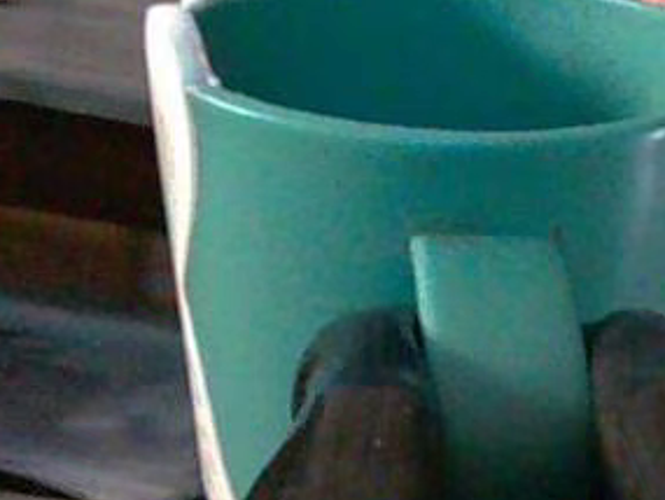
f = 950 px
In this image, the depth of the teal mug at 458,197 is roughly 9.2 cm.
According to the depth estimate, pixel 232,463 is 13.3 cm from the camera.
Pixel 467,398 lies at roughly 7.9 cm from the camera.
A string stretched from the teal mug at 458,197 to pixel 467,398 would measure 2.2 cm.
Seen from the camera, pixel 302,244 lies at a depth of 10.2 cm.
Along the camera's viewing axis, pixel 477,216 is 9.3 cm out.
